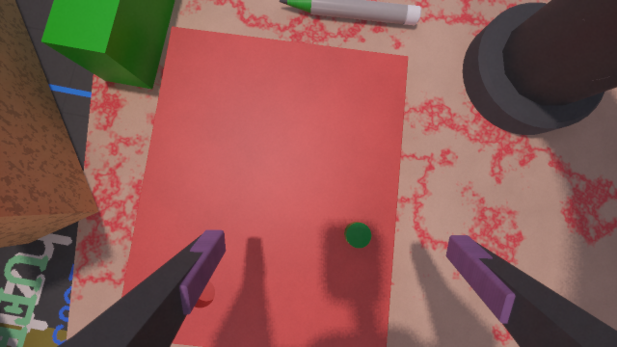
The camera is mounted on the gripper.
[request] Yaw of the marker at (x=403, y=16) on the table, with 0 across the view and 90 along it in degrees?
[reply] 5
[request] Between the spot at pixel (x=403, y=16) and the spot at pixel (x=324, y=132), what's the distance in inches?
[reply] 4
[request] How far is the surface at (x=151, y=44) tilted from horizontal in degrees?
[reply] 90
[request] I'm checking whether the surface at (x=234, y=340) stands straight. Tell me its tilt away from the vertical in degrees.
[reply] 90
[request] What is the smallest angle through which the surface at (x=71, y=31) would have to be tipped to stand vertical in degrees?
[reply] 90
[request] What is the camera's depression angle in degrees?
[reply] 84
